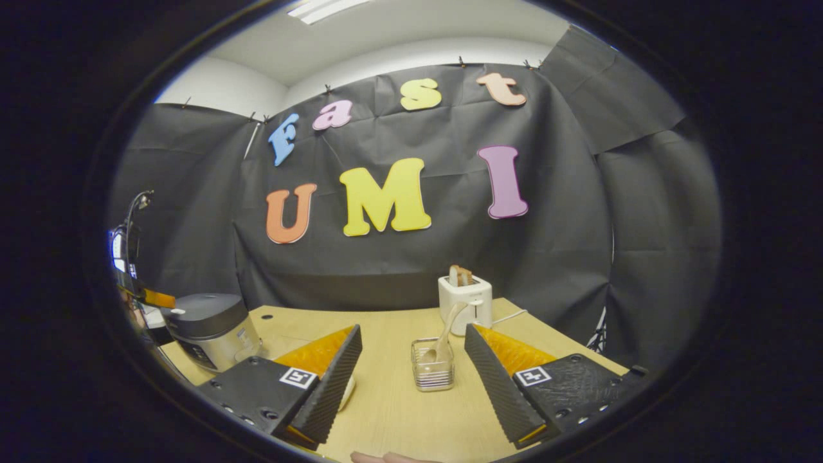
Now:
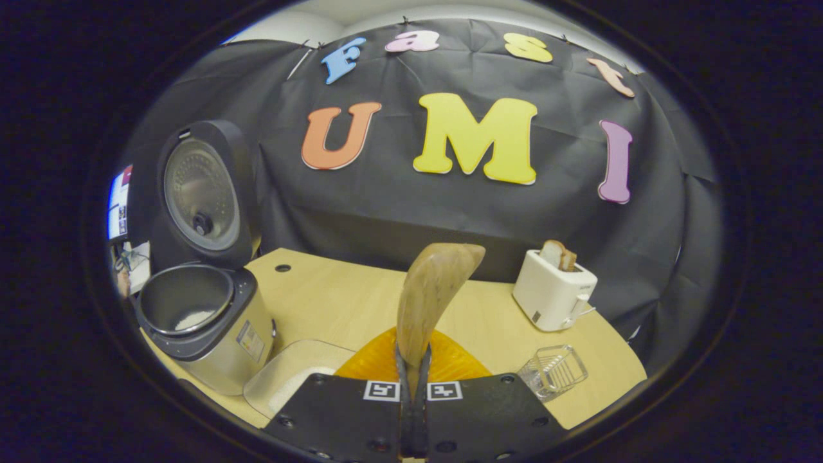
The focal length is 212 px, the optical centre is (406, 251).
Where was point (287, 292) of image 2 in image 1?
[269, 332]
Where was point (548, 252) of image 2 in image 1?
[452, 275]
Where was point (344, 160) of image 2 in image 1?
[297, 234]
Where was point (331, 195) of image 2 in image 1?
[292, 262]
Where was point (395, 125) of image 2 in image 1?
[327, 201]
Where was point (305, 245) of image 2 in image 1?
[282, 301]
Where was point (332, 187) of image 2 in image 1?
[292, 255]
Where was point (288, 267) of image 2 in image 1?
[270, 316]
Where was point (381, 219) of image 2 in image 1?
[330, 275]
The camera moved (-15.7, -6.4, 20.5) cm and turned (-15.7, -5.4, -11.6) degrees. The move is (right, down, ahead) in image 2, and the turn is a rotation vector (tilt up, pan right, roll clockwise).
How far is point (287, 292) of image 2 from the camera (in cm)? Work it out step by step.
In image 1: (269, 332)
Lens distortion: too large to triangulate
Depth by eye ≈ 49.1 cm
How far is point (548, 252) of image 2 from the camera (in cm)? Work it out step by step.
In image 1: (452, 275)
Lens distortion: too large to triangulate
Depth by eye ≈ 45.1 cm
